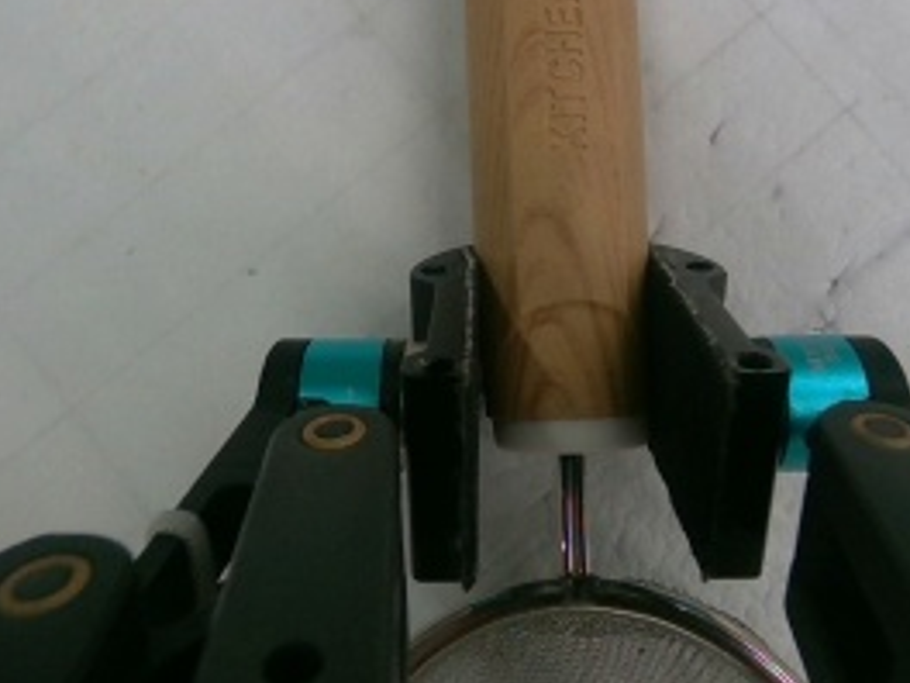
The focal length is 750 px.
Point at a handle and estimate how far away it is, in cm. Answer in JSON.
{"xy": [560, 239], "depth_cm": 8.5}
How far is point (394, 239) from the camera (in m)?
0.112
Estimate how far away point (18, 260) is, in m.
0.113
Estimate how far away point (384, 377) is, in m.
0.078
